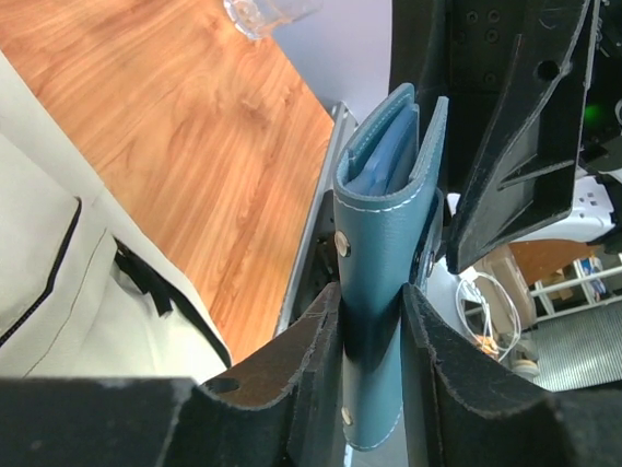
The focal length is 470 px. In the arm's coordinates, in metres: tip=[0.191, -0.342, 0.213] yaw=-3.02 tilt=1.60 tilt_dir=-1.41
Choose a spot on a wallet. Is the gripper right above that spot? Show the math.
Wallet: pixel (372, 272)
Going straight down, the gripper lands at: (34, 423)
Gap right in the image: about -0.022 m (measured in the arm's xy plane; from this camera angle, the point appears right of the landing spot)
Gap up in the image: about -0.013 m (measured in the arm's xy plane; from this camera angle, the point appears above the landing spot)
Image right, in the arm's axes = (cos(yaw), sin(yaw)) = (cos(-3.02), sin(-3.02)) = (-0.993, -0.121)
Image up, in the arm's axes = (-sin(yaw), cos(yaw)) = (0.121, -0.993)
Move = gap right * image right + gap up * image up = -0.022 * (-0.993, -0.121) + (-0.013) * (0.121, -0.993) = (0.020, 0.016) m
Target = tip + move = (0.191, -0.342) + (0.020, 0.016) = (0.211, -0.326) m
Distance to move = sqrt(0.020^2 + 0.016^2) = 0.026 m
Lined up (within 0.02 m)? 0.026 >= 0.02, so no
